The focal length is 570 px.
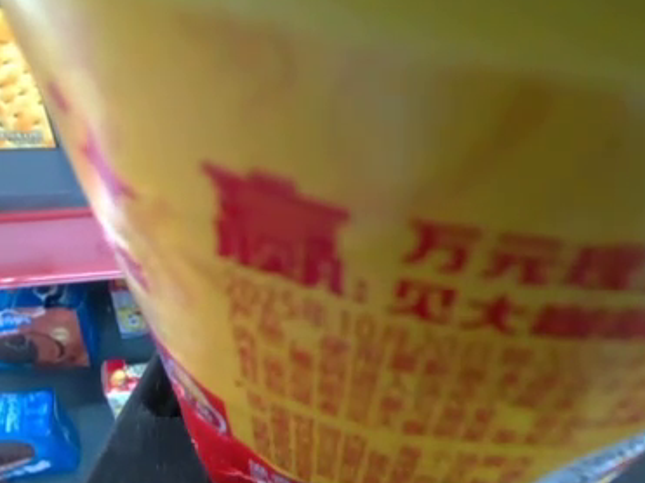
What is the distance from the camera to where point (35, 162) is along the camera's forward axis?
0.29 metres

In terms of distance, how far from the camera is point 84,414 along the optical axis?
1.888ft

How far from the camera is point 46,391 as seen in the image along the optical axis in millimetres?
506

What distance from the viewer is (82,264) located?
279 millimetres

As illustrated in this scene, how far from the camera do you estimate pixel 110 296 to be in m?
0.62

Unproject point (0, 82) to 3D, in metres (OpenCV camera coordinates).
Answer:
(-0.150, -0.074, 0.270)

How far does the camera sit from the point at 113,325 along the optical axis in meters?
0.63

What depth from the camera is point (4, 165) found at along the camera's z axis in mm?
285

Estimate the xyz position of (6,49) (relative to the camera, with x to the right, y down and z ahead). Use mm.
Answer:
(-142, -86, 261)

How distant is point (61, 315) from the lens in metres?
0.57

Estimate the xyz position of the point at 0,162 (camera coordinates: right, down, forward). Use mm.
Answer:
(-161, -39, 286)

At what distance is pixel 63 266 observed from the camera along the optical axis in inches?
10.95

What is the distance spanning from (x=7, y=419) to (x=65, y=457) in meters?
0.07
